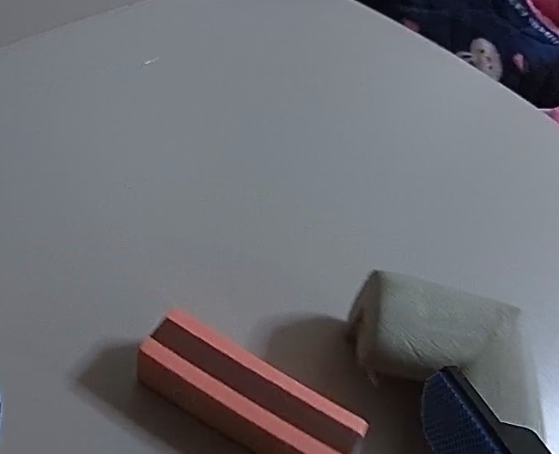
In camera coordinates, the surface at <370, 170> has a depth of 25.1 centimetres.
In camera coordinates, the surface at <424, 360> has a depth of 15.1 centimetres.
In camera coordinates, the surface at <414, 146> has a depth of 27.5 centimetres.
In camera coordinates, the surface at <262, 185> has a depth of 22.5 centimetres.
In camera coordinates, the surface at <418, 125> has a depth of 29.0 centimetres.
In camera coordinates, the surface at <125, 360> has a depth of 15.6 centimetres.
